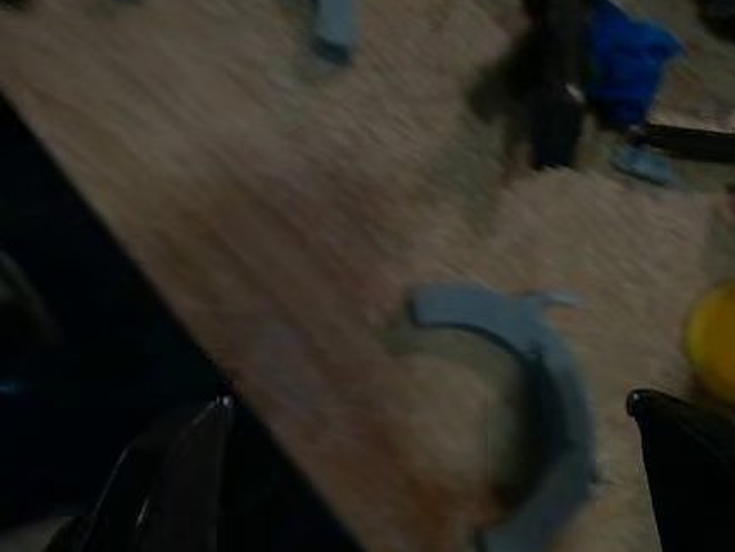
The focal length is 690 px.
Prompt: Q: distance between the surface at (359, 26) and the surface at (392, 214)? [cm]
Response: 4.9 cm

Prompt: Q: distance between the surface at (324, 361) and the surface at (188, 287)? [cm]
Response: 3.7 cm

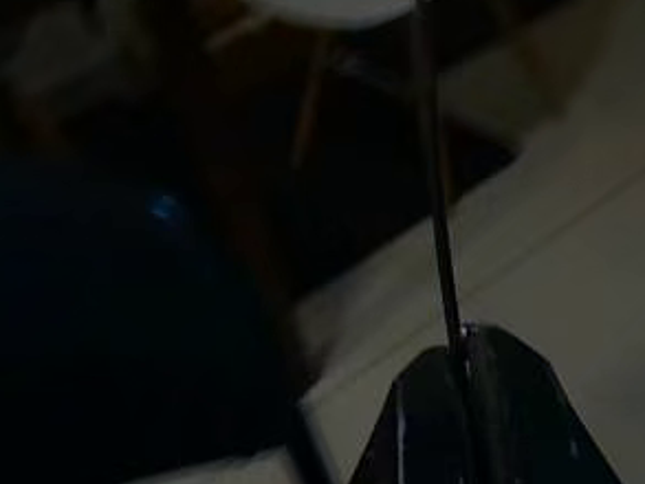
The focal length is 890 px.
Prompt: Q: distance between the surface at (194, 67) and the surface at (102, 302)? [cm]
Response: 55.3 cm

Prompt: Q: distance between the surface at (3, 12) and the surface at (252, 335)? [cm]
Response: 53.9 cm

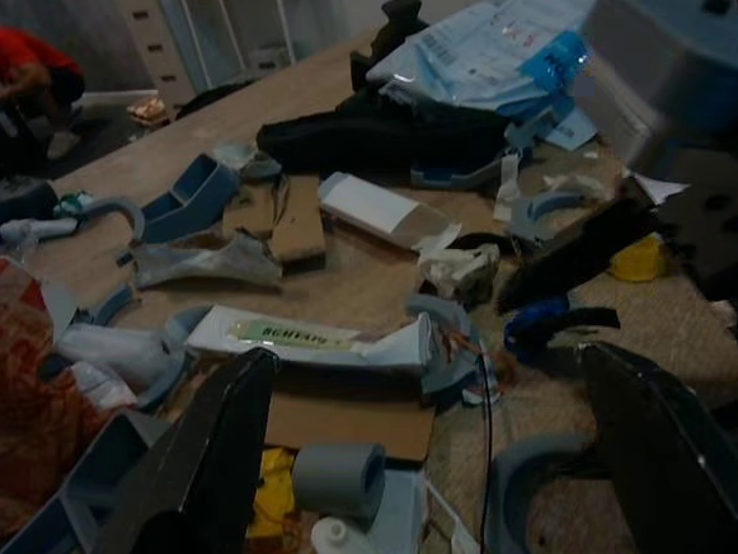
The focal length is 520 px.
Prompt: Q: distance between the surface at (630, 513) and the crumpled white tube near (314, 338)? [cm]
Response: 18.0 cm

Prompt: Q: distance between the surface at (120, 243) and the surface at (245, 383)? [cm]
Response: 38.0 cm

